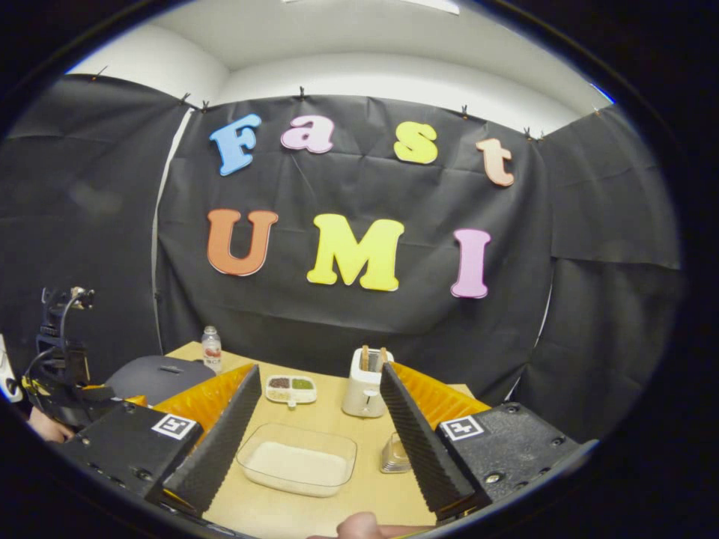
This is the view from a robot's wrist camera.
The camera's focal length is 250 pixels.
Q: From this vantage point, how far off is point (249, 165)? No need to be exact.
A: Roughly 90 centimeters.
